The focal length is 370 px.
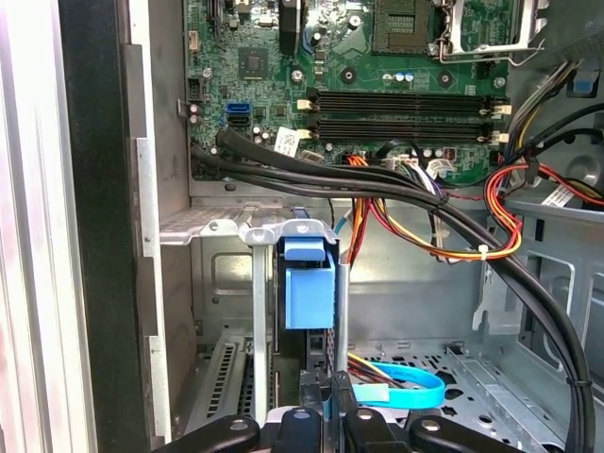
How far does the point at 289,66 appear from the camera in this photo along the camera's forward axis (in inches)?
10.92

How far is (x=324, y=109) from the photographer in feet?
0.91

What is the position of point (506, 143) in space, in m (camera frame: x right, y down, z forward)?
(0.161, -0.068, 0.292)

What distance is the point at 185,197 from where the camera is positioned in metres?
0.28

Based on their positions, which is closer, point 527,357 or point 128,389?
point 128,389

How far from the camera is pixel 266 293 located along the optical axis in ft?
0.54

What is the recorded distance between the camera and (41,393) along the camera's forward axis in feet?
0.47

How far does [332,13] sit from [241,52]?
74 millimetres

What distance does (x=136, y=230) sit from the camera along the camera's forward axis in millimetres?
138

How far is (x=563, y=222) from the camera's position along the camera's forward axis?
0.772 ft

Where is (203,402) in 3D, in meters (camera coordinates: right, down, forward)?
(-0.061, 0.106, 0.230)

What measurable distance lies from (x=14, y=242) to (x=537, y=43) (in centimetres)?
32.6

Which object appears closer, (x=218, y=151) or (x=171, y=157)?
(x=171, y=157)

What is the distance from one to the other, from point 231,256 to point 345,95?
0.16m

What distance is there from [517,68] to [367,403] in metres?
0.29

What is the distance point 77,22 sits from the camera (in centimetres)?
12.2

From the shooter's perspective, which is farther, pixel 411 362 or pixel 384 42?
pixel 411 362

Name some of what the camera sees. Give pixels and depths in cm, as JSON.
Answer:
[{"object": "metal drive cage", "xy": [218, 226], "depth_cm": 15.2}, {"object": "disk", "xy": [309, 288], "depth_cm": 16.0}]
